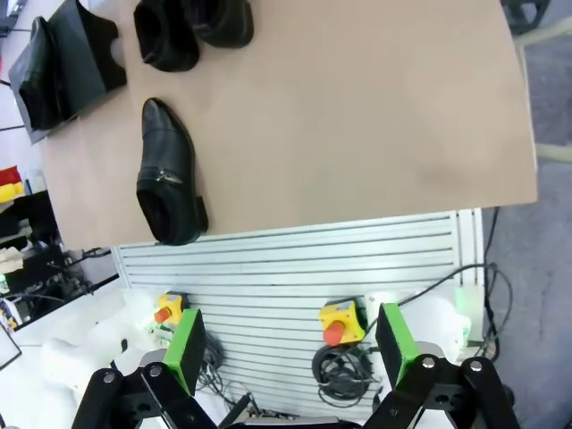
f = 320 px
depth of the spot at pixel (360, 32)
Looks like 382 mm.

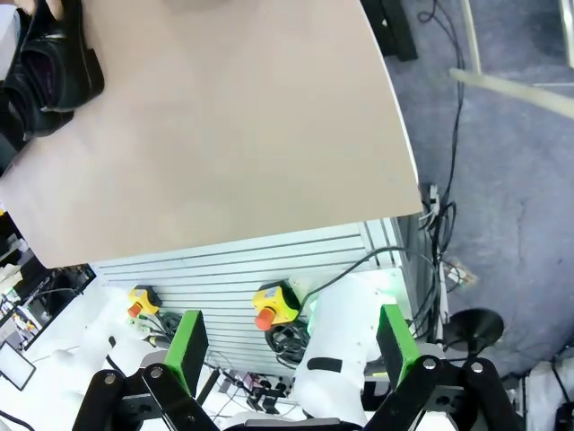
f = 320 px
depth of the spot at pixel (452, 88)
Looks like 992 mm.

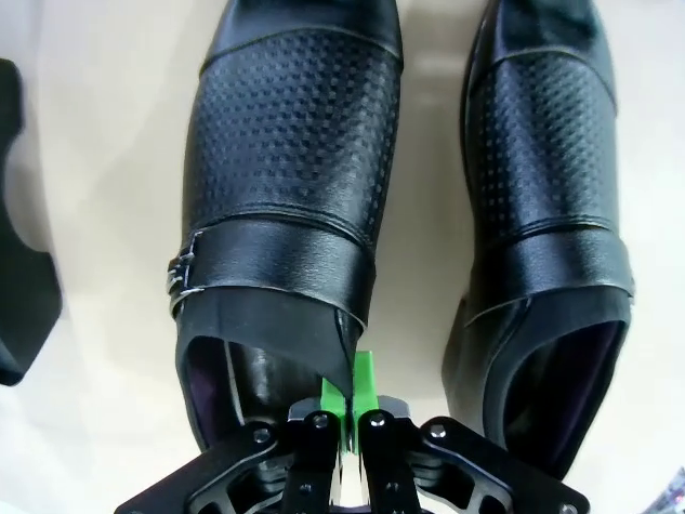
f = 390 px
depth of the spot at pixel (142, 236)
Looks like 198 mm.

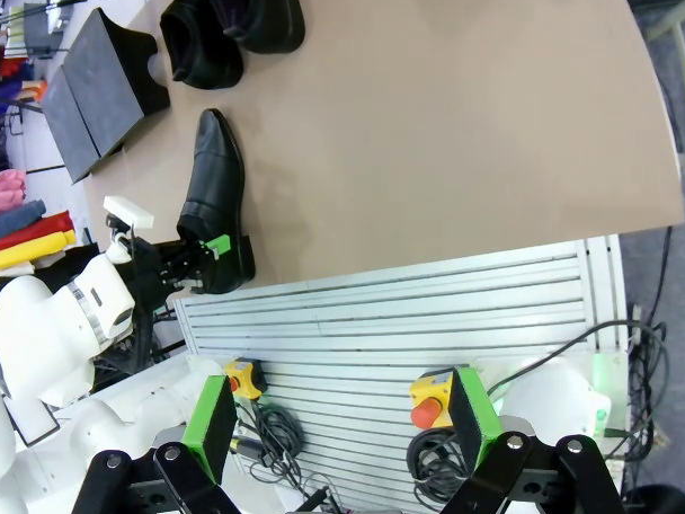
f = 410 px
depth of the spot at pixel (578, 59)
Looks like 302 mm.

